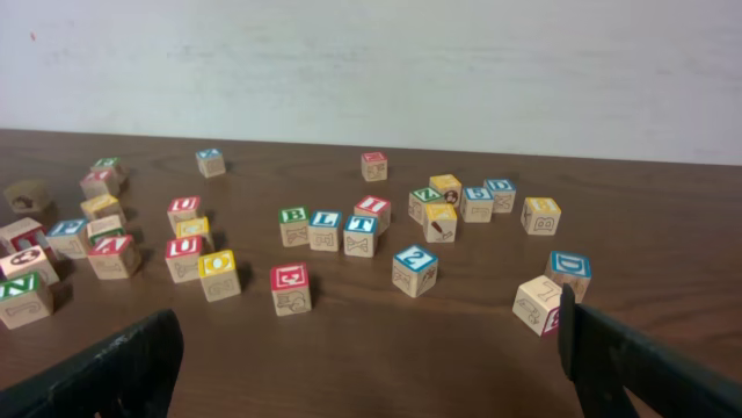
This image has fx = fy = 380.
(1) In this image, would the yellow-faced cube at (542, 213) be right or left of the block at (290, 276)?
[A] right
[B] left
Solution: [A]
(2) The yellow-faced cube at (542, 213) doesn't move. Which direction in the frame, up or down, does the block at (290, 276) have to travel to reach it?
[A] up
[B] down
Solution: [A]
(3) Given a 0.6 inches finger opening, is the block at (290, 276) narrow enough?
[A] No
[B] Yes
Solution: [A]
